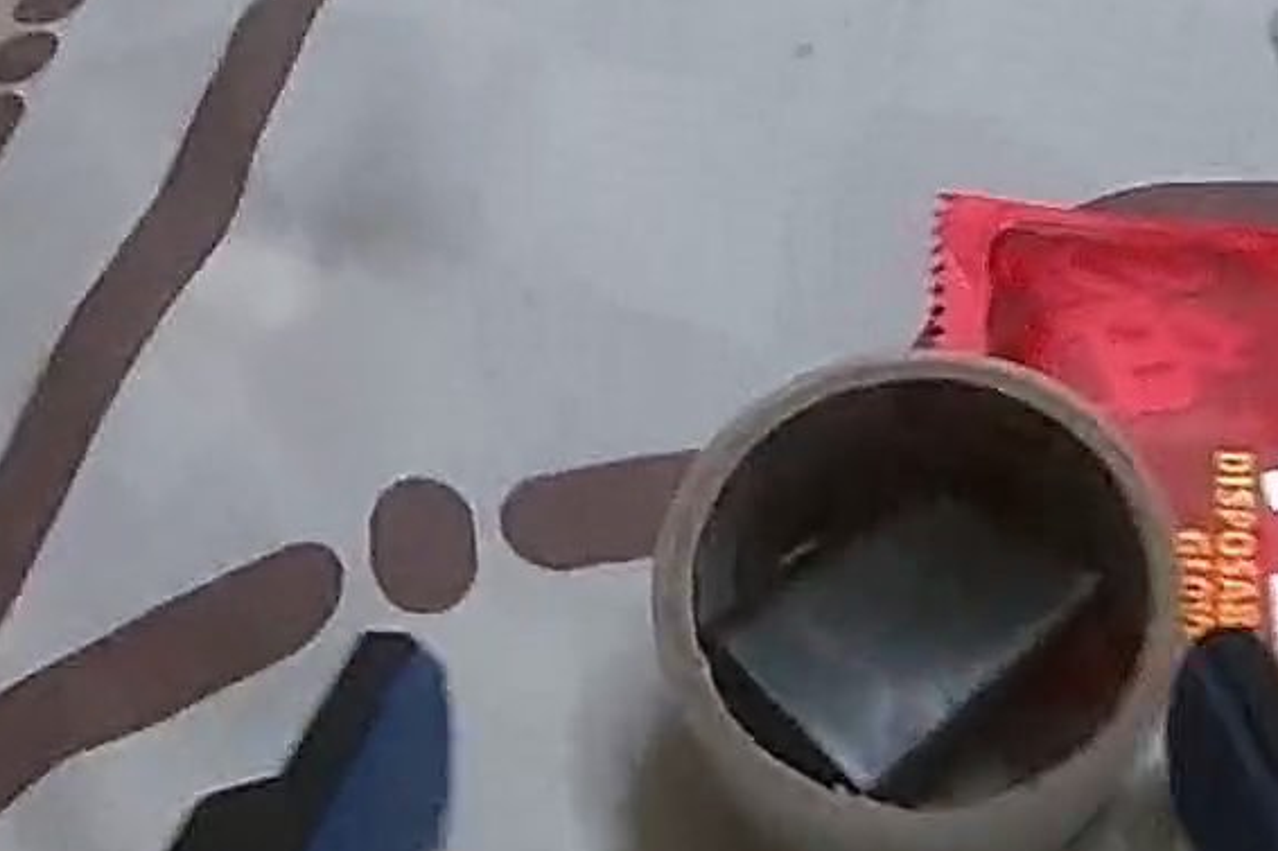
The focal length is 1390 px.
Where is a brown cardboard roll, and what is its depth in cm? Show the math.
Pixel: (716, 560)
Edge pixels: (660, 649), (1182, 602)
Apparent size = sqrt((1182 - 660)^2 + (649 - 602)^2) = 524 px
Actual size: about 4.2 cm
Depth = focal length * actual size / apparent size = 1390 * 4.2 / 524 = 11.1 cm
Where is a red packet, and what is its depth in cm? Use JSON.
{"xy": [1168, 335], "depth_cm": 15.5}
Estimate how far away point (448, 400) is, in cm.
15.0
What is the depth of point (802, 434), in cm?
11.8
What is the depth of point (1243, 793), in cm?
9.5
